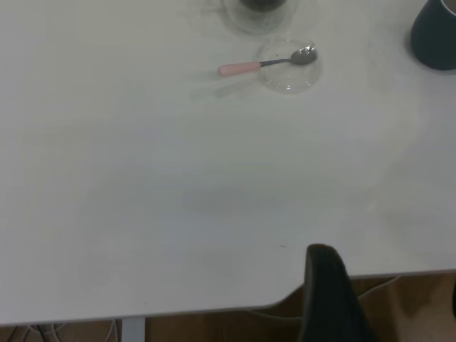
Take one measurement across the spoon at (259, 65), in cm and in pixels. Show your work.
Actual size ≈ 13.5 cm
Edge pixels: (220, 75), (316, 52)
Size in the image = sqrt((316 - 220)^2 + (75 - 52)^2) = 99 px
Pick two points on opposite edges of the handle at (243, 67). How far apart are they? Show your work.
Actual size ≈ 5.7 cm
Edge pixels: (218, 71), (260, 65)
Size in the image = sqrt((260 - 218)^2 + (71 - 65)^2) = 42 px
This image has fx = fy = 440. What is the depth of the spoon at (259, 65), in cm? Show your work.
Depth = focal length * actual size / size in the image = 440 * 13.5 / 99 = 60.0 cm
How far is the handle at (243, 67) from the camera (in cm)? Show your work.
Depth = focal length * actual size / size in the image = 440 * 5.7 / 42 = 59.7 cm
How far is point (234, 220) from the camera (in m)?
0.491
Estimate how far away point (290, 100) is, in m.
0.564
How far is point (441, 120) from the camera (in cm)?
55.7
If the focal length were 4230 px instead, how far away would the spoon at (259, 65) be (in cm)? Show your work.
Depth = focal length * actual size / size in the image = 4230 * 13.5 / 99 = 576.8 cm
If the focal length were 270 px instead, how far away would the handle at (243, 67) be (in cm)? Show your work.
Depth = focal length * actual size / size in the image = 270 * 5.7 / 42 = 36.6 cm
